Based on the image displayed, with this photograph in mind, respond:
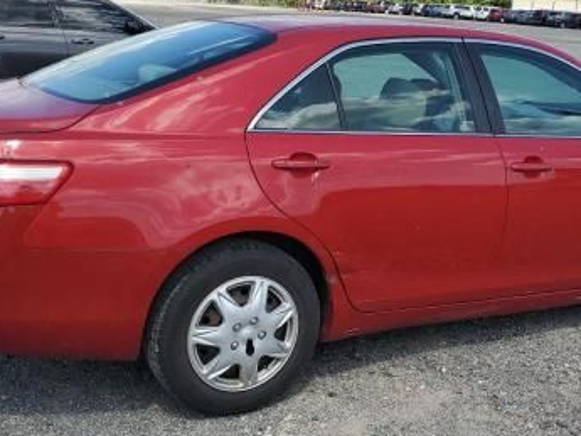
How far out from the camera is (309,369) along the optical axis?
4170 mm

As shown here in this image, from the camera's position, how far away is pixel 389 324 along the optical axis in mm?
3953

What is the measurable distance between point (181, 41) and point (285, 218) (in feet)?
3.71

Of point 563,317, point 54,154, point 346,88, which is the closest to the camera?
point 54,154

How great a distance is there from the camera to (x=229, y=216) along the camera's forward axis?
3391 millimetres

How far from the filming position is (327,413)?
3.74 meters

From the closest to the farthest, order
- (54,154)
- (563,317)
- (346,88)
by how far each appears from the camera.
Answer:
(54,154)
(346,88)
(563,317)

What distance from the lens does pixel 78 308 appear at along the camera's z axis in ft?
10.9

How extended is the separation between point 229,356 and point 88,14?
9164 millimetres

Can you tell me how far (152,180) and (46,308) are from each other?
0.60m

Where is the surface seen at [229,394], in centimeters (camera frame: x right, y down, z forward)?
(-24, 71, 359)

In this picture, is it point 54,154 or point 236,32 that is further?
point 236,32

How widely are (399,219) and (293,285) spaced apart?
55 centimetres

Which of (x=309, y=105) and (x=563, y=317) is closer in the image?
(x=309, y=105)

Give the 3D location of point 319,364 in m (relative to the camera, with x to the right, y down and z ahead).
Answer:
(0.14, 0.70, 4.23)

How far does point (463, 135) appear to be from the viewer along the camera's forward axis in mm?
3978

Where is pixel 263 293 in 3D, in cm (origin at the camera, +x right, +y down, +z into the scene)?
(-11, 30, 355)

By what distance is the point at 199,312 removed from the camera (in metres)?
3.45

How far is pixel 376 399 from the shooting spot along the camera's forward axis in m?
3.86

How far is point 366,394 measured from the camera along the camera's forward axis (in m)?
3.91

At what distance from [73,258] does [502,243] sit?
1.93 meters

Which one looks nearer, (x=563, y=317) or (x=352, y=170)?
(x=352, y=170)

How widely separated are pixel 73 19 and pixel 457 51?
28.1 feet
